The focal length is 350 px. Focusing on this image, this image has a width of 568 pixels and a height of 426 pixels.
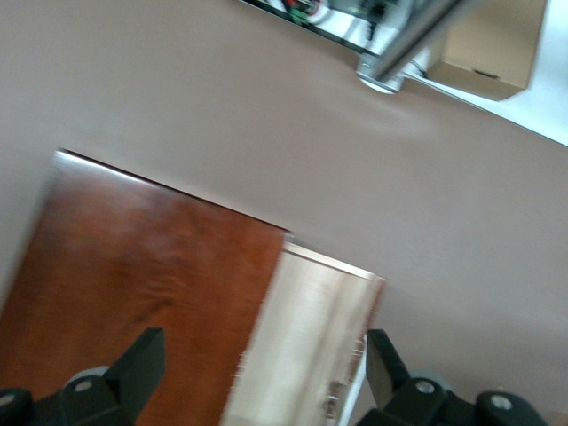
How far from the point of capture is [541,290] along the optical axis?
2.169ft

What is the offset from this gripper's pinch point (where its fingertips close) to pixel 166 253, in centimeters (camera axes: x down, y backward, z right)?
(-2.3, -20.2, -11.8)

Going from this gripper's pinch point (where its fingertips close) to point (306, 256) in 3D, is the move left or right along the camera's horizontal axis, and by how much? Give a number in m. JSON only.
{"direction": "right", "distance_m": 0.036}

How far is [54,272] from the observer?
1.156 feet

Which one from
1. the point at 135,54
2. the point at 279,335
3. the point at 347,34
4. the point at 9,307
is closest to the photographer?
the point at 9,307

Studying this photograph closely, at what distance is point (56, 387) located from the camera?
35.1 centimetres

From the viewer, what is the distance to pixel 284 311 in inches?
18.50

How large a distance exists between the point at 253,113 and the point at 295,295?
0.32 metres

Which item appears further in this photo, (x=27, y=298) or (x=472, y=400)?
(x=472, y=400)

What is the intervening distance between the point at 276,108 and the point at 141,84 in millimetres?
228

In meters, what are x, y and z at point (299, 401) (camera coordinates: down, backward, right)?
(0.252, -0.467, 0.017)

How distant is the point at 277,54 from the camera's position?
1.971 feet

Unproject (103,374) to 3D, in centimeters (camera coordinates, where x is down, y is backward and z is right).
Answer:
(5.4, -11.8, -6.3)

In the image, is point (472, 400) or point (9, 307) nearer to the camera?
point (9, 307)

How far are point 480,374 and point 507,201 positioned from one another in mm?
332

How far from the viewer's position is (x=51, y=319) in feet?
1.15

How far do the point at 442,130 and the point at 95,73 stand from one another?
61.5 cm

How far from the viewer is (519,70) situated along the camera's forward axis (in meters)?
0.58

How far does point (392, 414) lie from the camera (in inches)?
3.42

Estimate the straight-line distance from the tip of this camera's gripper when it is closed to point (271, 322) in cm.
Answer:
31.4

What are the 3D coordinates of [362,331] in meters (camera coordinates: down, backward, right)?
(0.140, -0.418, 0.092)

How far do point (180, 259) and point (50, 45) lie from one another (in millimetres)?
459

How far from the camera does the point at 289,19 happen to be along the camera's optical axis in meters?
0.60

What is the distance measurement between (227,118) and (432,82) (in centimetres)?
38.5

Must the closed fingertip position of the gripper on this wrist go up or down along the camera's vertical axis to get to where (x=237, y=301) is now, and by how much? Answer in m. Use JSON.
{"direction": "down", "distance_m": 0.030}

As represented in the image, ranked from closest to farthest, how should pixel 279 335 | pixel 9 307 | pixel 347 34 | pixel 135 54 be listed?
pixel 9 307
pixel 279 335
pixel 135 54
pixel 347 34

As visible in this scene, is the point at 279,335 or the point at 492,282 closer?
the point at 279,335
